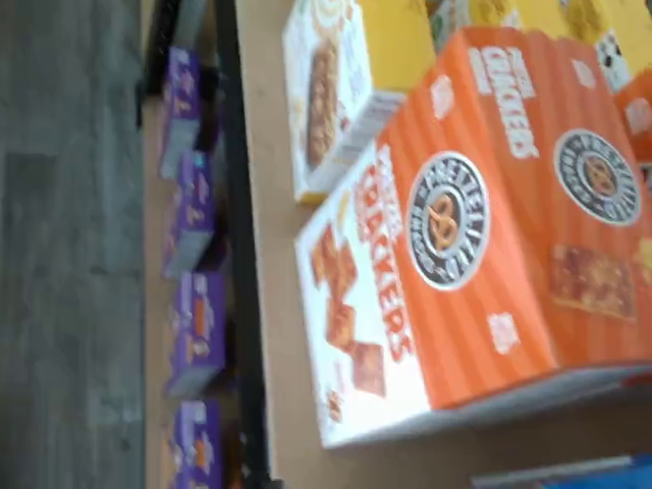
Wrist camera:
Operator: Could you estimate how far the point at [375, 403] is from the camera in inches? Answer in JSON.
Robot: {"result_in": 12.1}
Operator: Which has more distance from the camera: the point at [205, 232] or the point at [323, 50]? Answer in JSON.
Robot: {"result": "point at [205, 232]"}
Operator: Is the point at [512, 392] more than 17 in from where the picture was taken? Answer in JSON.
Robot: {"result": false}
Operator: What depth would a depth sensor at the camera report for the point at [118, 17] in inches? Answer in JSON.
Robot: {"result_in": 53.4}
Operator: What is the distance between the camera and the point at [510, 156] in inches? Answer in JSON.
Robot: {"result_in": 8.9}
